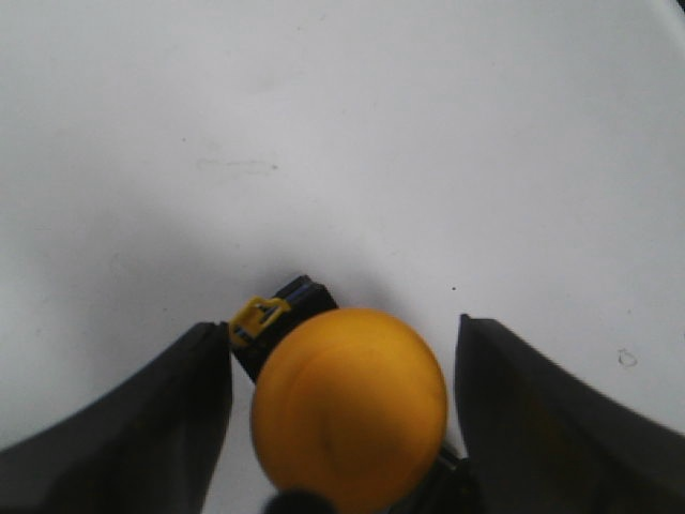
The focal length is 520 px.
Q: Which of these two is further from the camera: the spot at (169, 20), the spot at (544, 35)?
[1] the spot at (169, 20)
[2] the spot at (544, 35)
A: [2] the spot at (544, 35)
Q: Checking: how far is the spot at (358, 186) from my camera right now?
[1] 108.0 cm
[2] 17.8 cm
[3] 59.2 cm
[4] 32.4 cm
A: [2] 17.8 cm
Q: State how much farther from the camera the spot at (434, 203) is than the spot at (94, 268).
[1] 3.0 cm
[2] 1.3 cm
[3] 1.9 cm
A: [1] 3.0 cm
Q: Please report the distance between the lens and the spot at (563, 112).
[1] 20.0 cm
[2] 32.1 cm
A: [1] 20.0 cm
